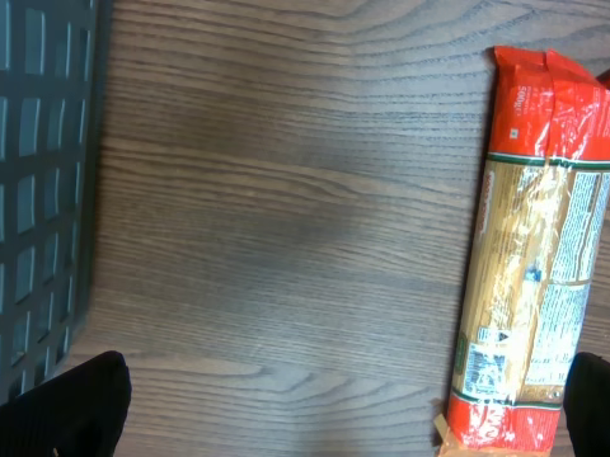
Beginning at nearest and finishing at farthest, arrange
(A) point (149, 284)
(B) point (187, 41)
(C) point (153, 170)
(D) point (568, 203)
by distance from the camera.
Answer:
1. (D) point (568, 203)
2. (B) point (187, 41)
3. (C) point (153, 170)
4. (A) point (149, 284)

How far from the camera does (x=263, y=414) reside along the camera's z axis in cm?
34.3

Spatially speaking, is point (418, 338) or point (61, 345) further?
point (418, 338)

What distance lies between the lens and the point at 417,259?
0.980 feet

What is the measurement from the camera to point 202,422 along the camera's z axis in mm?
349

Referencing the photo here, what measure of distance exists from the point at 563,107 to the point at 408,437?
0.919 ft

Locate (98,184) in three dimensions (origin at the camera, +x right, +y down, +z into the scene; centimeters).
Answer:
(-14.4, -3.1, 30.2)

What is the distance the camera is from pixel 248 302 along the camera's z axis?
12.50 inches

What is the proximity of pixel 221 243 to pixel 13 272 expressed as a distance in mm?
126

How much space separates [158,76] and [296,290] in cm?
17.5

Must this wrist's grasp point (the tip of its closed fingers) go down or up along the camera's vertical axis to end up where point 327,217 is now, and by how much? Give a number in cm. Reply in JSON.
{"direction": "up", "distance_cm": 4.2}

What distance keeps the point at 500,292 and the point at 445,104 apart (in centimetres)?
13.3

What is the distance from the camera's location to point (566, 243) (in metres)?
0.254

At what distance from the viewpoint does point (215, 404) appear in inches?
13.52

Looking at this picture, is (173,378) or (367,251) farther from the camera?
(173,378)

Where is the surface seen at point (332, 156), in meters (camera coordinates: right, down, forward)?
(0.019, -0.049, 0.284)

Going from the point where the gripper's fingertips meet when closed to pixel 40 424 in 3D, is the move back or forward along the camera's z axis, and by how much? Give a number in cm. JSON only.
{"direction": "back", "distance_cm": 2.2}

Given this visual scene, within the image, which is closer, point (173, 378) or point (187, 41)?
point (187, 41)

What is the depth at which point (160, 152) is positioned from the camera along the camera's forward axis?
0.293m

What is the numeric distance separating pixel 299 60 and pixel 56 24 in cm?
13.2

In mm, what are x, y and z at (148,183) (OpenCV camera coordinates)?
(-109, -32, 299)

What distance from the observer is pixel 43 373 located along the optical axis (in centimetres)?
26.4

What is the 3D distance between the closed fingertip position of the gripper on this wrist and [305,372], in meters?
0.249

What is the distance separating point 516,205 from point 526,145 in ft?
0.126

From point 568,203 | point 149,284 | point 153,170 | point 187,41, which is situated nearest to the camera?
point 568,203

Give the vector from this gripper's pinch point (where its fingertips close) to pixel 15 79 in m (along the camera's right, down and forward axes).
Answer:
(-0.128, -0.097, 0.088)

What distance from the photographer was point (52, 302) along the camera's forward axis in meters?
0.263
